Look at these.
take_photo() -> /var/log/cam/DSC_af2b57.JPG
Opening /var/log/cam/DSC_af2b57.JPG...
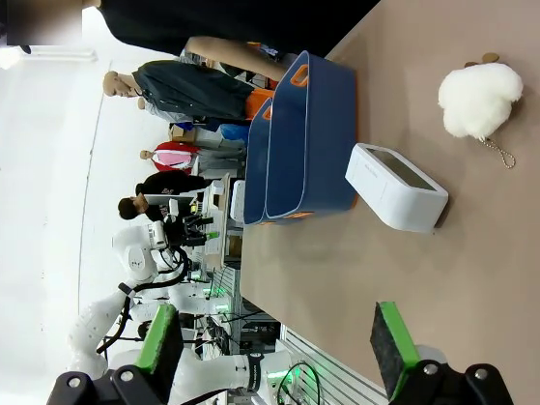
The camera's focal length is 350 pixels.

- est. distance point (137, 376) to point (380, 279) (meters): 0.41
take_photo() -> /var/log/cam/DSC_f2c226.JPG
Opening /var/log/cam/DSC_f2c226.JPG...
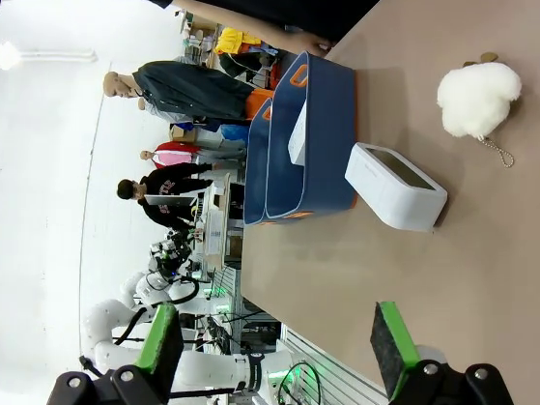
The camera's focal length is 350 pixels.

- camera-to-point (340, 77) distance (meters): 0.55
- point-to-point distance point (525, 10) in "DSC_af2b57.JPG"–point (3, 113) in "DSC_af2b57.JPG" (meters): 5.22
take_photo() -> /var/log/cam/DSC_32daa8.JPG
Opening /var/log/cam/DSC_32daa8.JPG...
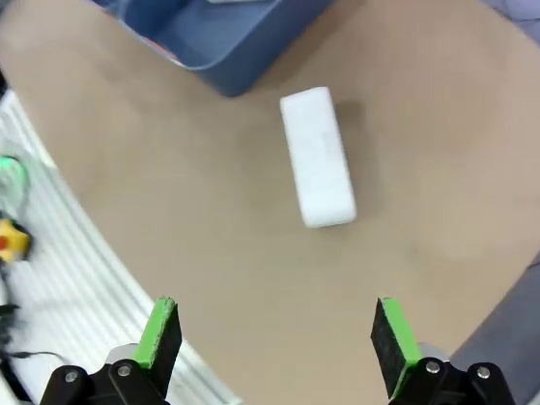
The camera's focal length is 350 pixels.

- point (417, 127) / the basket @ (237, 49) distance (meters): 0.21
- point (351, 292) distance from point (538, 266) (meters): 1.15
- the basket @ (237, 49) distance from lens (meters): 0.33
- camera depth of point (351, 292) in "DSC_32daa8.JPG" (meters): 0.36
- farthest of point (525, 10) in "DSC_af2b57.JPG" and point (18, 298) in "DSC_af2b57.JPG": point (18, 298) in "DSC_af2b57.JPG"
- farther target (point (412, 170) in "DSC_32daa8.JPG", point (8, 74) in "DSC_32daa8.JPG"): point (8, 74) in "DSC_32daa8.JPG"
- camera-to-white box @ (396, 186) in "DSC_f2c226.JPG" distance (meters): 0.34
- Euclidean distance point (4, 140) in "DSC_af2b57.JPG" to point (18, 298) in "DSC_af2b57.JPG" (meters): 2.08
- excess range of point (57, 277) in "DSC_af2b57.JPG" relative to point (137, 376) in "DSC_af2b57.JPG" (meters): 3.73
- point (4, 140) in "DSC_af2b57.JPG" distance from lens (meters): 3.64
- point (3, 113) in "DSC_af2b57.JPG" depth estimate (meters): 3.63
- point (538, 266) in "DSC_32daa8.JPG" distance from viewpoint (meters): 1.02
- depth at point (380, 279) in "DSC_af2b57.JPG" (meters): 0.46
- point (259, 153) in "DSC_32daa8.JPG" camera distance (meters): 0.41
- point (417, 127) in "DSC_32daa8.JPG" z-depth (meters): 0.37
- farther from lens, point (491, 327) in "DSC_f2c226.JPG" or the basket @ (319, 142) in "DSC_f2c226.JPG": basket @ (319, 142) in "DSC_f2c226.JPG"
